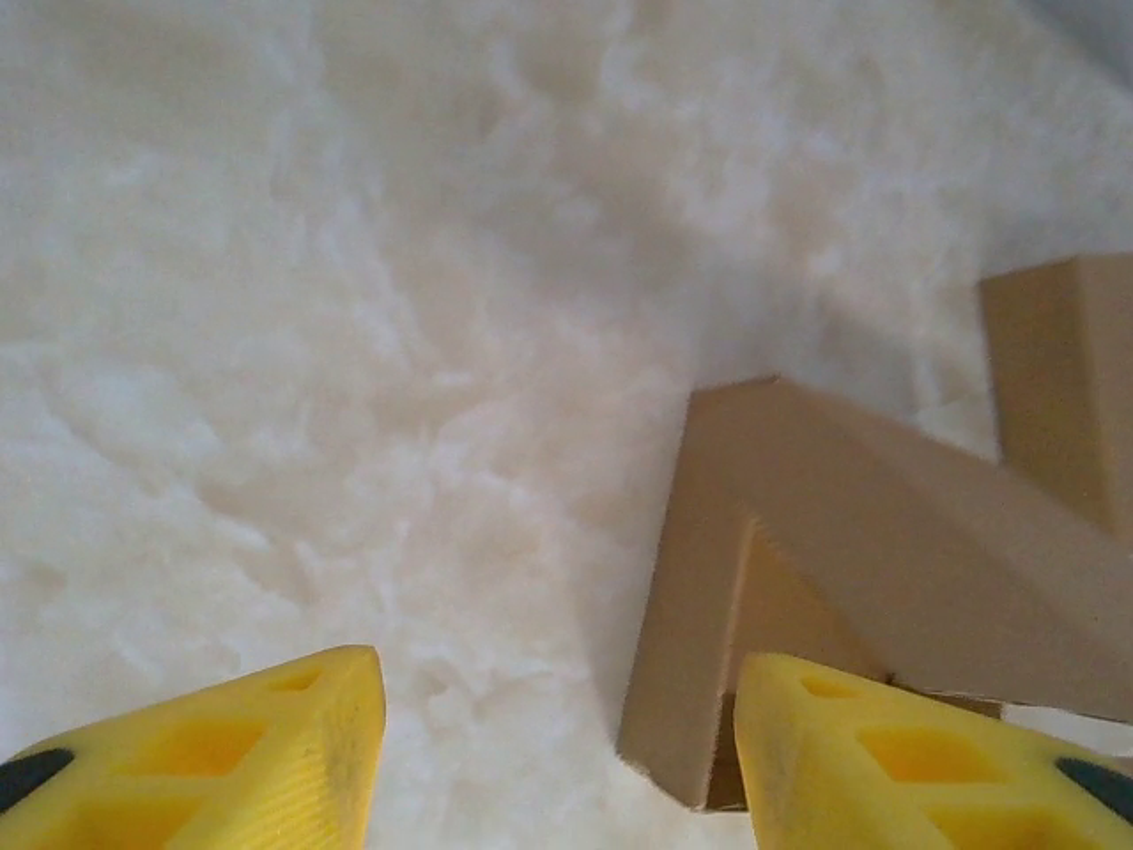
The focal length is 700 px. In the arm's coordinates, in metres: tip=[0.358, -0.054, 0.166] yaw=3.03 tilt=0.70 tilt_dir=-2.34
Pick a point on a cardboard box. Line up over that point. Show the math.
Cardboard box: pixel (1059, 317)
Spot straight below the gripper: (343, 565)
Error right in the picture: about 0.336 m
Error up in the picture: about 0.113 m
Picture right, in the arm's axes = (cos(yaw), sin(yaw)) = (cos(3.03), sin(3.03)) = (-0.994, 0.111)
Picture up, in the arm's axes = (-sin(yaw), cos(yaw)) = (-0.111, -0.994)
Move = error right * picture right + error up * picture up = 0.336 * (-0.994, 0.111) + 0.113 * (-0.111, -0.994) = (-0.347, -0.075) m
New position = tip + move = (0.358, -0.054) + (-0.347, -0.075) = (0.011, -0.129) m
Distance to move = sqrt((-0.347)^2 + (-0.075)^2) = 0.355 m
Lined up already (within 0.02 m)? 0.355 >= 0.02, so no
